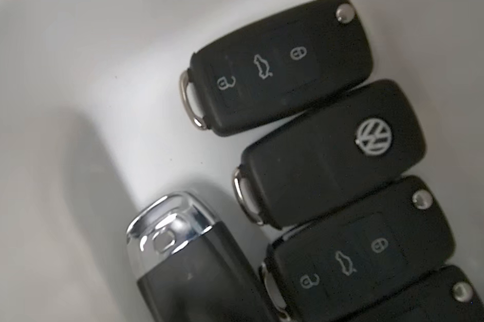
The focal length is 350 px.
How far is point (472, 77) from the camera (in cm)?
10.6
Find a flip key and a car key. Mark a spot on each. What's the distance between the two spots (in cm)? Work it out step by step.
Flip key: at (357, 255), depth ≈ 12.2 cm
Car key: at (296, 58), depth ≈ 12.3 cm
Difference in the image plane ≈ 6.9 cm
Depth difference = 12.3 − 12.2 = 0.1 cm
Total distance = √(difference in the image plane² + depth difference²) = √(6.9² + 0.1²) = 6.9 cm
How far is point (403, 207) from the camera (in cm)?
12.3
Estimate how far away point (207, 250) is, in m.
0.126
